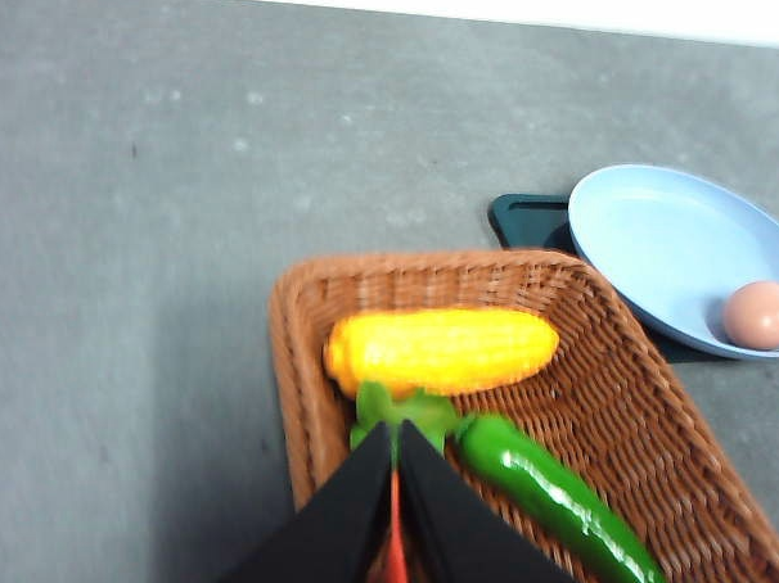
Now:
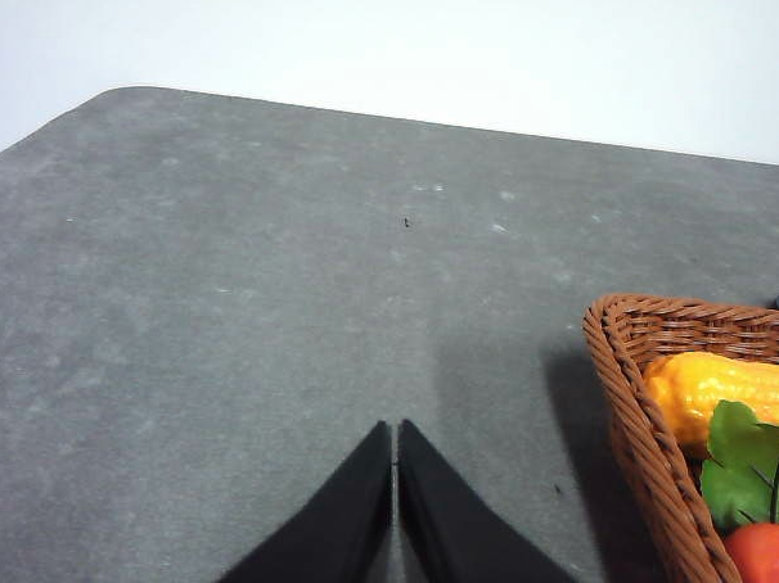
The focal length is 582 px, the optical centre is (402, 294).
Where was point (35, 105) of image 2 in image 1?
out of view
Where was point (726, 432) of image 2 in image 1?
[369, 407]
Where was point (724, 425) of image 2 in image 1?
[367, 403]
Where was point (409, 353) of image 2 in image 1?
[127, 327]
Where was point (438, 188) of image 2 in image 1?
[176, 95]
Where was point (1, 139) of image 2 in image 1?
out of view
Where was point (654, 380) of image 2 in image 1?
[333, 347]
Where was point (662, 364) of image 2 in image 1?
[340, 330]
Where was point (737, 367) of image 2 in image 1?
[400, 327]
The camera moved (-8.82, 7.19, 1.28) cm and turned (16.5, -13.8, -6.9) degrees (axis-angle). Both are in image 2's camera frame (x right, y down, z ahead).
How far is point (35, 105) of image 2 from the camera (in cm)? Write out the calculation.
Match in image 1: out of view, so can't triangulate
Depth ≈ 72.7 cm
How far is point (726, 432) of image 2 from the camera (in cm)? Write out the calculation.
Match in image 1: (369, 407)
Lens distortion: small
Without the rotation = (369, 407) rotated by (-16.5, 13.8, 6.9) degrees = (489, 604)
Parallax in x = 489 − 726 = -237 px
Pixels from centre = 489 − 402 = 87 px
Depth = (focal length × move right − pixels from centre × move ahead) / parallax = (582 × (-8.82) − 87 × 1.28) / (-237) = (-5133.24 − 111.36) / (-237) = -5244.6 / (-237) = 22.1 cm
